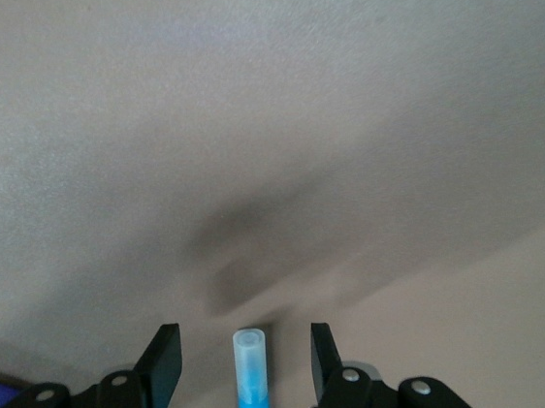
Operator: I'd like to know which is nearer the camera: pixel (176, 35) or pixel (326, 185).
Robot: pixel (176, 35)
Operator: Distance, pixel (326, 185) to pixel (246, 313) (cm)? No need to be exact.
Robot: 7 cm
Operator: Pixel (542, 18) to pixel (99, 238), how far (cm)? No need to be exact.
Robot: 21 cm
